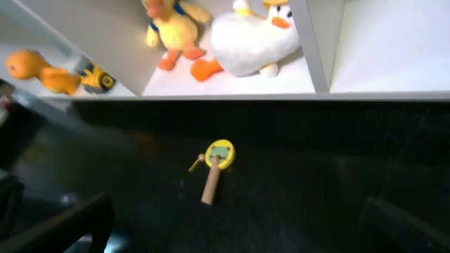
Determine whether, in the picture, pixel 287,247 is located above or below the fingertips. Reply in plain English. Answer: In the picture, pixel 287,247 is below the fingertips.
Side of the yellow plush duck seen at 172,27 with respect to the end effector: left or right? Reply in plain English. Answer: In the photo, the yellow plush duck seen at 172,27 is found to the left of the gripper.
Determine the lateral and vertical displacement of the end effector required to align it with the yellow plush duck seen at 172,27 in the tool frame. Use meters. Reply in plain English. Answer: The alignment correction needed for the yellow plush duck seen at 172,27 in the gripper's own frame is 0.091 m to the left and 0.045 m up.
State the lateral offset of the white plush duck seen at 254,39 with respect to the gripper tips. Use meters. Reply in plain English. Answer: Taken left-right from the claw, the white plush duck seen at 254,39 is located 0.029 m to the right.
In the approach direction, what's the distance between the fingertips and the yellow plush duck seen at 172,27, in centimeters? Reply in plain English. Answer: To be level with the yellow plush duck seen at 172,27, the gripper must still advance 34.0 cm.
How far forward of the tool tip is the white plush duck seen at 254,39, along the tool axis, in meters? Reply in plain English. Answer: Only counting the approach direction, the white plush duck seen at 254,39 is forward of the fingertip plane by 0.196 m.
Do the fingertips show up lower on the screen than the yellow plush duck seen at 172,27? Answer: Yes.
